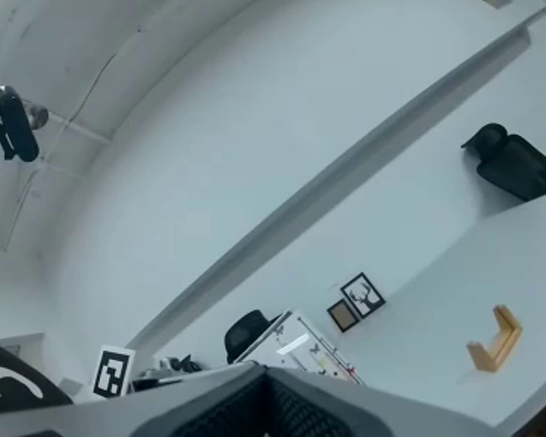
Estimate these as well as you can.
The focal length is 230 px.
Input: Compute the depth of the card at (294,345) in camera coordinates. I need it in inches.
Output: 7.7 in.
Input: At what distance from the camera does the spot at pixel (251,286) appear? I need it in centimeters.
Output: 125.8 cm.
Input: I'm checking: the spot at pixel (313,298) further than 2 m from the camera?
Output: Nope.
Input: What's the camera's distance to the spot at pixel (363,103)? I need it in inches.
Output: 44.6 in.
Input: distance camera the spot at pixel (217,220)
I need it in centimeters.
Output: 125.3 cm.
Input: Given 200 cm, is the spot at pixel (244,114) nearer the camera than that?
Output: Yep.
